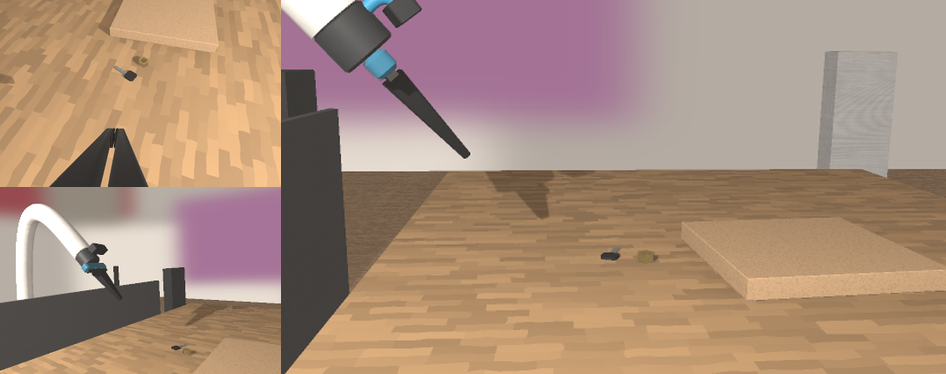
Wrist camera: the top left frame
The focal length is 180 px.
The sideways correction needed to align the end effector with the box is 10.7 cm to the right.
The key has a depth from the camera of 35.2 cm.
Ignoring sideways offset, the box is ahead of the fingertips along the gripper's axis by 30.4 cm.
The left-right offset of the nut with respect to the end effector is 4.4 cm to the right.
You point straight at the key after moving 0.8 cm to the right and 4.4 cm up.
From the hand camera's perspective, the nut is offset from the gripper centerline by 6.6 cm up.
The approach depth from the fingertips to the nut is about 22.0 cm.
